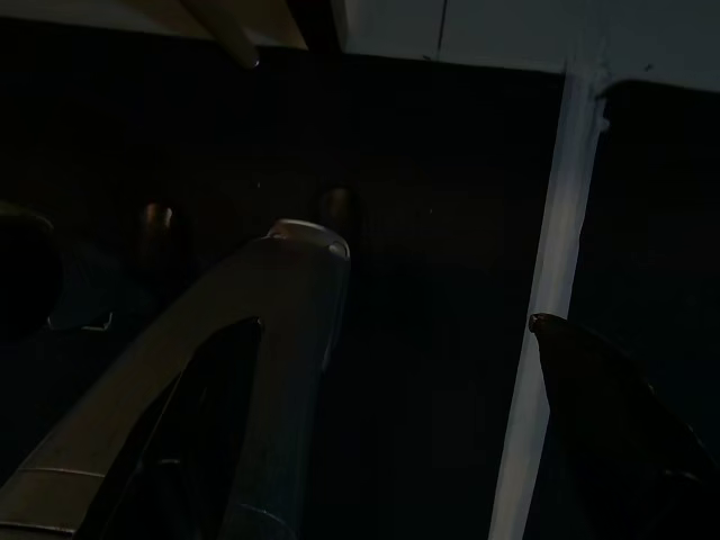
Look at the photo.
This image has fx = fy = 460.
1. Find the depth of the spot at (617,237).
59.8cm.
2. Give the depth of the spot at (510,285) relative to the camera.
61.2cm.
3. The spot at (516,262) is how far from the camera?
60.6cm.
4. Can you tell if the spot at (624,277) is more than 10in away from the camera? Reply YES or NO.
YES.
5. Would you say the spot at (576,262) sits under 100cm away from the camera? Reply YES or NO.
YES.
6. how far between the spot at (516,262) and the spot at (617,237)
13.3cm.
